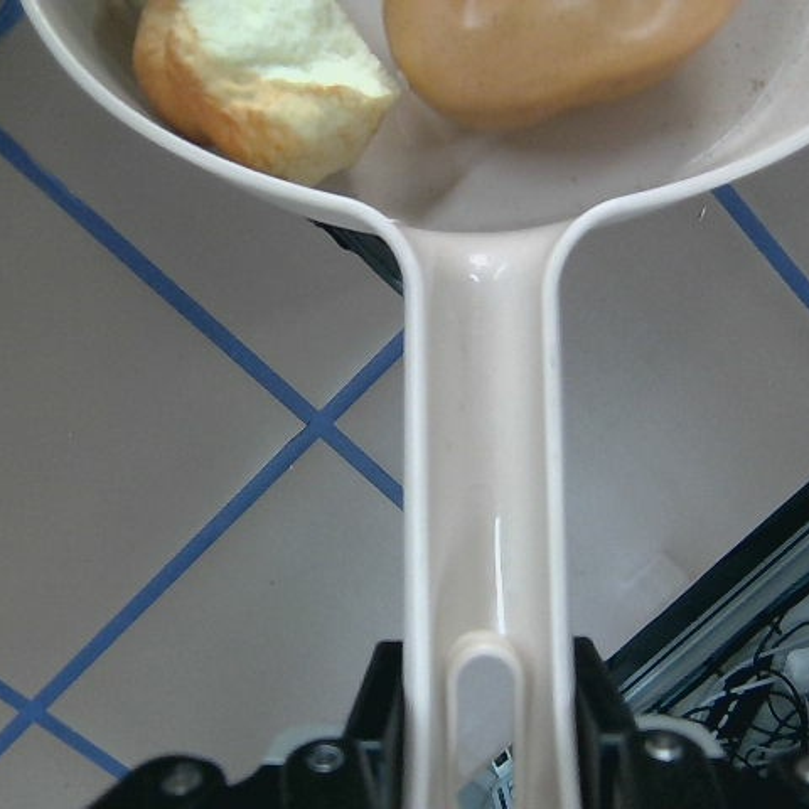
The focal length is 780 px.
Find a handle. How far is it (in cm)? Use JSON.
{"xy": [487, 648], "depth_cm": 14.7}
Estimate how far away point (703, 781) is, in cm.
10.2
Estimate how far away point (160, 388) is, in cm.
41.0
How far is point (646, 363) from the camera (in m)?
0.428
